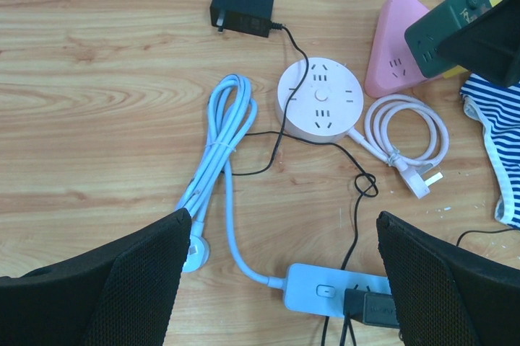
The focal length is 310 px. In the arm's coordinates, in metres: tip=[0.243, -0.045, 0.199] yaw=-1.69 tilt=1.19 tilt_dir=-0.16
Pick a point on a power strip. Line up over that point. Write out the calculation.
Power strip: pixel (317, 285)
Where the gripper would land: (262, 249)
Offset right in the image ≈ 0.053 m
Offset up in the image ≈ -0.035 m
Image right, in the arm's axes = (cos(yaw), sin(yaw)) = (cos(-1.69), sin(-1.69)) = (-0.119, -0.993)
Image up, in the arm's axes = (-sin(yaw), cos(yaw)) = (0.993, -0.119)
Move = offset right × image right + offset up × image up = 0.053 × (-0.119, -0.993) + (-0.035) × (0.993, -0.119) = (-0.041, -0.048) m
Goal = tip + move = (0.243, -0.045) + (-0.041, -0.048) = (0.202, -0.093) m
Distance to move = √((-0.041)² + (-0.048)²) = 0.063 m
Lined up before the move (within 0.02 m)? 0.063 ≥ 0.02, so no
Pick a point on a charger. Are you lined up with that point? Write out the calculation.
Charger: pixel (243, 16)
Where the gripper would land: (262, 249)
Offset right in the image ≈ -0.036 m
Offset up in the image ≈ 0.268 m
Image right, in the arm's axes = (cos(yaw), sin(yaw)) = (cos(-1.69), sin(-1.69)) = (-0.119, -0.993)
Image up, in the arm's axes = (-sin(yaw), cos(yaw)) = (0.993, -0.119)
Move = offset right × image right + offset up × image up = -0.036 × (-0.119, -0.993) + 0.268 × (0.993, -0.119) = (0.270, 0.004) m
Goal = tip + move = (0.243, -0.045) + (0.270, 0.004) = (0.513, -0.041) m
Distance to move = √(0.270² + 0.004²) = 0.270 m
Lined up (within 0.02 m)? 0.270 ≥ 0.02, so no
